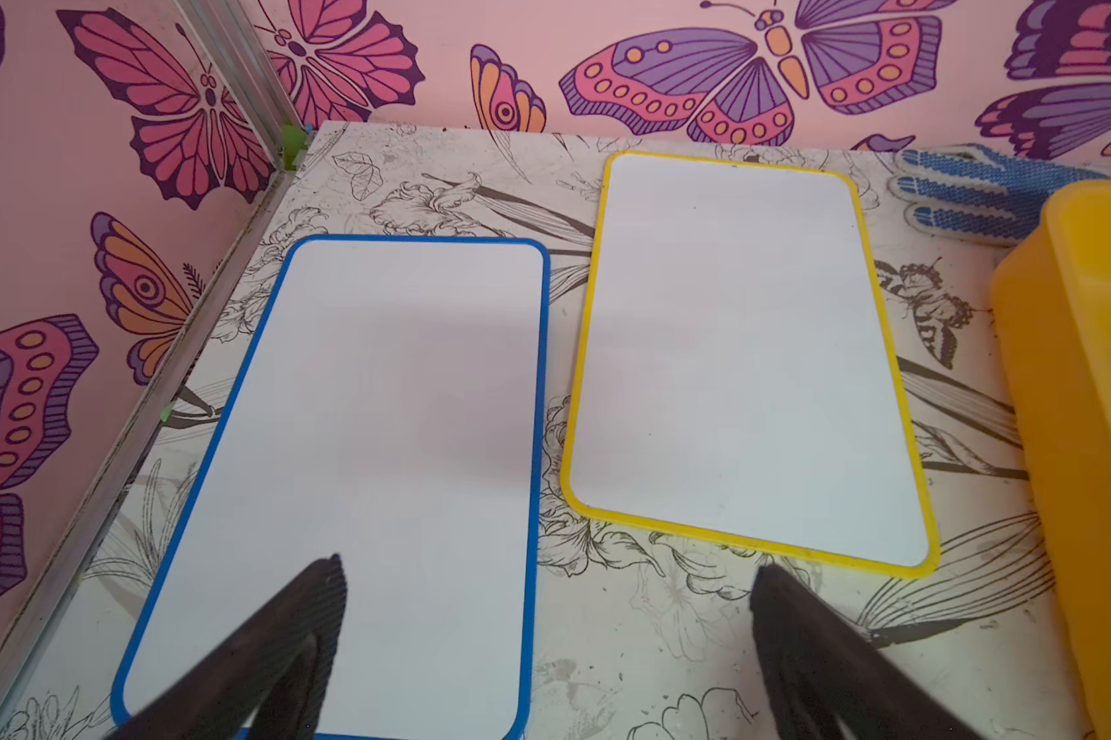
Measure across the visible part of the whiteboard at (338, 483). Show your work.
True span: about 21.1 cm
Edges: (198, 476), (537, 493)
Span in the image = sqrt((537 - 198)^2 + (493 - 476)^2) = 339 px
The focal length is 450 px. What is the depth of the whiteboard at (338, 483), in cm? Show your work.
Depth = focal length * true span / span in the image = 450 * 21.1 / 339 = 28.0 cm
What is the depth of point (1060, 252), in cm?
25.8
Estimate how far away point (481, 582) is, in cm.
24.7
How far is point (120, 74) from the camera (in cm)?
32.3
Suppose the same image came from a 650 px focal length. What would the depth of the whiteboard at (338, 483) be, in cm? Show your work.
Depth = focal length * true span / span in the image = 650 * 21.1 / 339 = 40.5 cm
